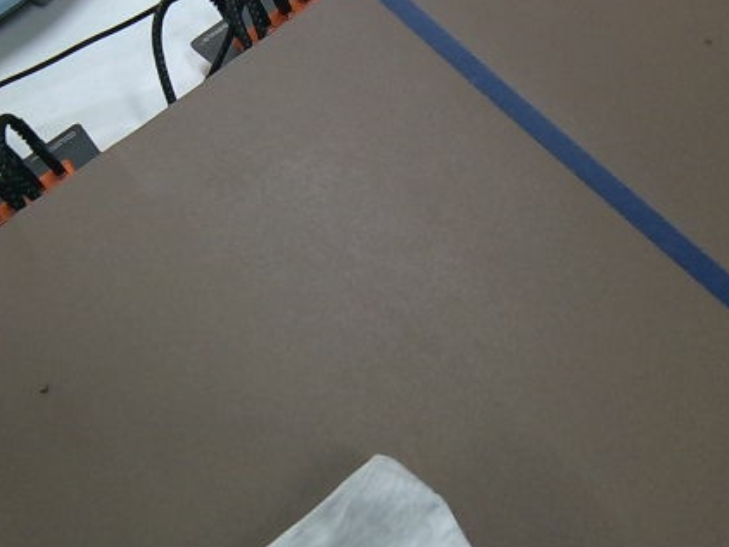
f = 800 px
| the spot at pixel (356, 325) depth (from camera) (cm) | 29.7 |
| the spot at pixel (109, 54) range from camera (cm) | 51.9 |
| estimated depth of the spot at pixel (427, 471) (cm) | 27.0 |
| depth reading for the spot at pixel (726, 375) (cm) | 26.9 |
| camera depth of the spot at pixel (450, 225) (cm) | 31.0 |
